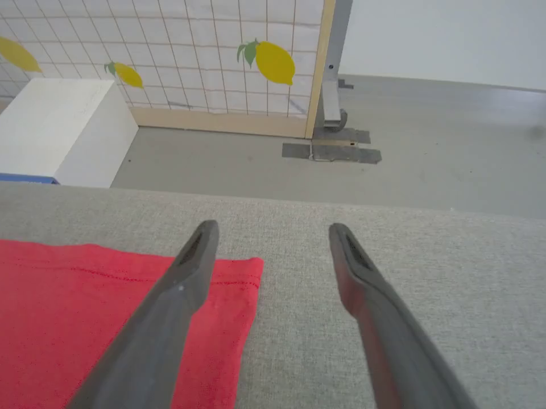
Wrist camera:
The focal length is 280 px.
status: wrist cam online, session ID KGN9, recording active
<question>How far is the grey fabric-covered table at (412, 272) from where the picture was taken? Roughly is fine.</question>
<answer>About 184 millimeters.</answer>
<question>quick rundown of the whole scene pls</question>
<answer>Two dark gripper fingers reach over a grey textured surface with red fabric lying on the left. A white box-like object sits past the far edge on the left, in front of a white grid panel decorated with yellow lemons. The floor behind is grey, with a plain pale wall at the upper right.</answer>
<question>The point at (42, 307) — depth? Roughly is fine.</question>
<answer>About 158 millimeters.</answer>
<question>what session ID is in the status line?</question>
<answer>The session ID is KGN9.</answer>
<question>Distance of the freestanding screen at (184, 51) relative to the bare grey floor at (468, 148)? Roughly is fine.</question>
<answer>About 735 millimeters.</answer>
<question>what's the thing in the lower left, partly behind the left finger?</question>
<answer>It's a piece of red fabric with a stitched hem.</answer>
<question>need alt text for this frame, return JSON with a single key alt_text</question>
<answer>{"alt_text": "Two dark gripper fingers over a grey surface with red fabric, and a lemon-patterned grid panel behind"}</answer>
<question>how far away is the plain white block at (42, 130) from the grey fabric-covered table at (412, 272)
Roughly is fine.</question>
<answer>About 696 millimeters.</answer>
